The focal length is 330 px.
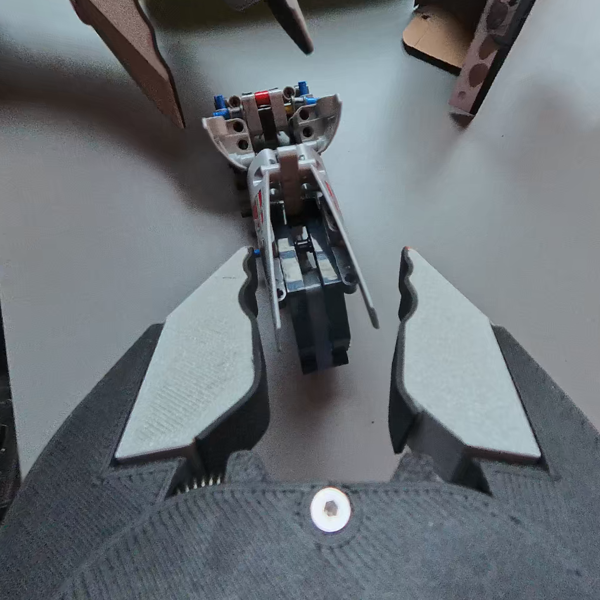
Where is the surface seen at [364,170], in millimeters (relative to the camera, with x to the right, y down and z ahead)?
(49, -95, 234)

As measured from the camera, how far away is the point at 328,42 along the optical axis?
27.6 cm

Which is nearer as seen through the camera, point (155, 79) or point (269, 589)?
point (269, 589)

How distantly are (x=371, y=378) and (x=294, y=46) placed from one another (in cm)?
27.9

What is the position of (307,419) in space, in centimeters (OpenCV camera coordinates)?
(0.6, 6.4, 18.3)

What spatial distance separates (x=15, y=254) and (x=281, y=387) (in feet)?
0.60

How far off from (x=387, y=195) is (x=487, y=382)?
18.1 centimetres

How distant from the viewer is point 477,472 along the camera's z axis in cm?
5.9

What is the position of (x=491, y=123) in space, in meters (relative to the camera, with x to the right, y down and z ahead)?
(0.154, -0.142, 0.245)

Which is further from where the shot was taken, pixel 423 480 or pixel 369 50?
pixel 369 50

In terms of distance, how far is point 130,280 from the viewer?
8.34 inches

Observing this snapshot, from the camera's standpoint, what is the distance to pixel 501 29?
0.620 feet

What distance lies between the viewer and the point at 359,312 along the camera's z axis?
0.20 metres

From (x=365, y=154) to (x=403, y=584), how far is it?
0.804 ft

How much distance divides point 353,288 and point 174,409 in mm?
86

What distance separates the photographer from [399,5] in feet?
0.95

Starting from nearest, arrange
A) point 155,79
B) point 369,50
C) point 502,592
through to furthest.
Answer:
1. point 502,592
2. point 155,79
3. point 369,50

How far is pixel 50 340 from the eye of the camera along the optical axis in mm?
201

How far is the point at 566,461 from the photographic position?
58 millimetres

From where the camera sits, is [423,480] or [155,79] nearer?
[423,480]

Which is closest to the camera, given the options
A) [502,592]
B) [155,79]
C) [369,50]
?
[502,592]

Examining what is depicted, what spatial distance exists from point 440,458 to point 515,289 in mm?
180

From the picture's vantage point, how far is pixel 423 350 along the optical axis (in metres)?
0.08
